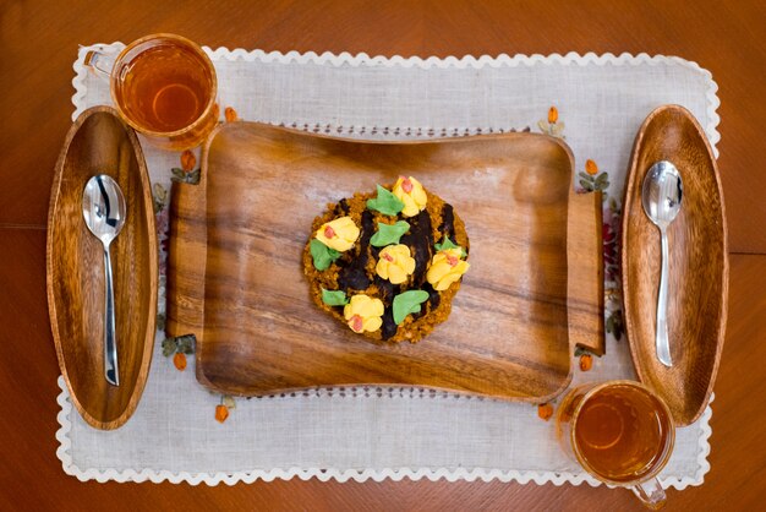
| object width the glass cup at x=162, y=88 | 8 cm. |
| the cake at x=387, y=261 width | 12 cm. |
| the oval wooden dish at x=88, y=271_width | 8 cm. |
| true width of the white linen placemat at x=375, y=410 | 53 cm. |
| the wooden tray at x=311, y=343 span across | 19 cm. |
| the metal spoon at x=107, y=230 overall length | 16 cm. |
